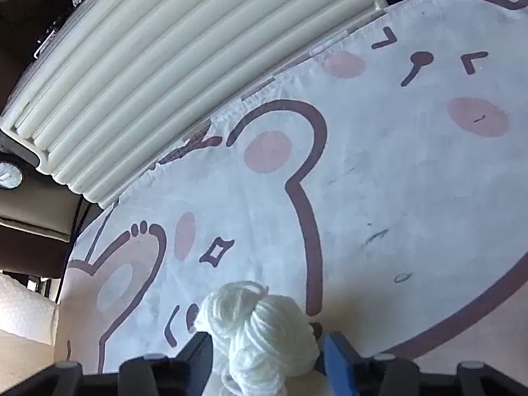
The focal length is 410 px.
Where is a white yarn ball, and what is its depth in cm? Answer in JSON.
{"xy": [261, 333], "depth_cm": 19.5}
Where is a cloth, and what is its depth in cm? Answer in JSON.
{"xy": [472, 180], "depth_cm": 21.7}
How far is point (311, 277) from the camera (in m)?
0.260
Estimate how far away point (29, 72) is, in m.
0.358
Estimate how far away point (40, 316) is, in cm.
48.6
